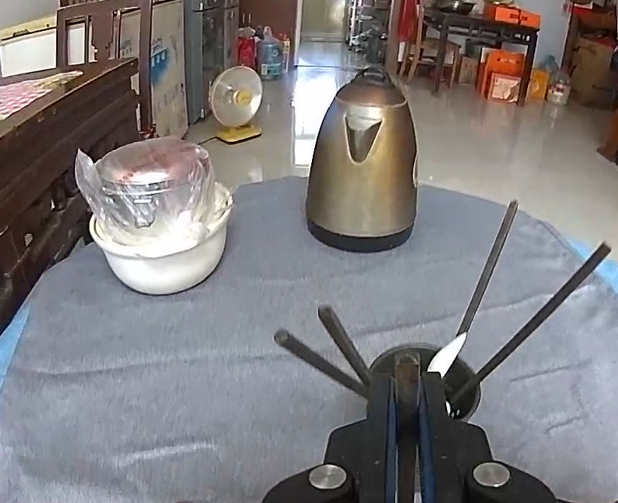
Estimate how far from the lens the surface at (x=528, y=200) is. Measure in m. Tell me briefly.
About 2.05 m.
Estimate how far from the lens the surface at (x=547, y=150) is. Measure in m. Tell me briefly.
About 2.69 m.
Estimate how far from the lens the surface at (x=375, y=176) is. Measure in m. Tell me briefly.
About 0.56 m.
